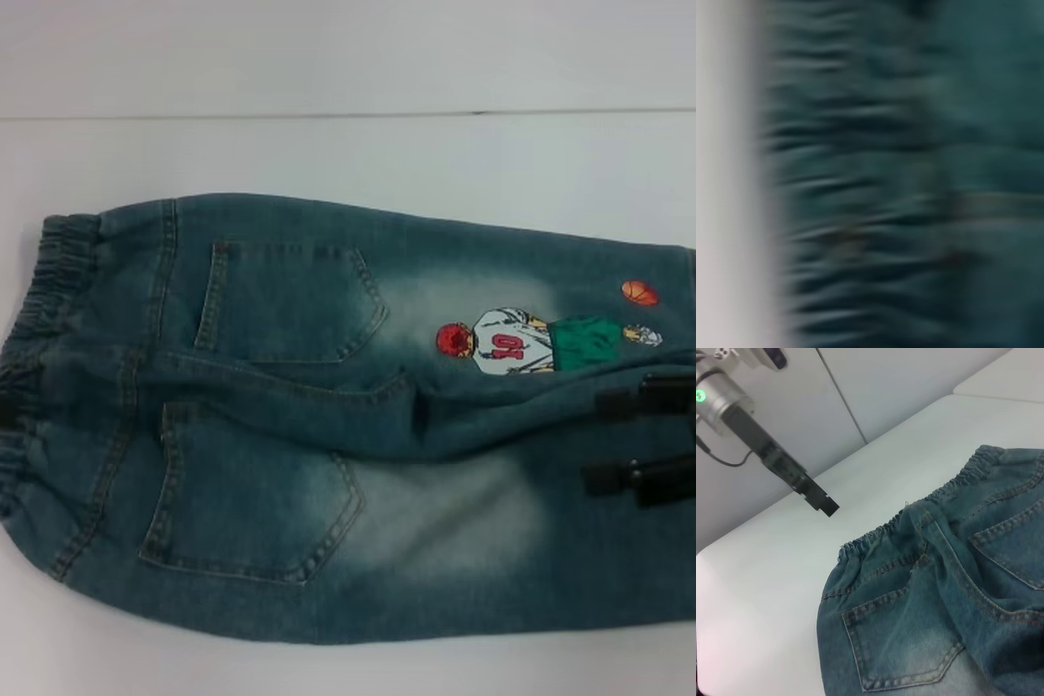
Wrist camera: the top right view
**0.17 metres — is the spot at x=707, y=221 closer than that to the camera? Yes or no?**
no

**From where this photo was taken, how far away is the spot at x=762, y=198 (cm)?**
26.6 centimetres

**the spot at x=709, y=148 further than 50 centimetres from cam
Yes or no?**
no

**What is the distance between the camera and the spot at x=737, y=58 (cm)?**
27.3 centimetres

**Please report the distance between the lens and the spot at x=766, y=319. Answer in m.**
0.258 metres

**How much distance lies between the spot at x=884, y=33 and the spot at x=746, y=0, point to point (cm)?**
4.4 centimetres

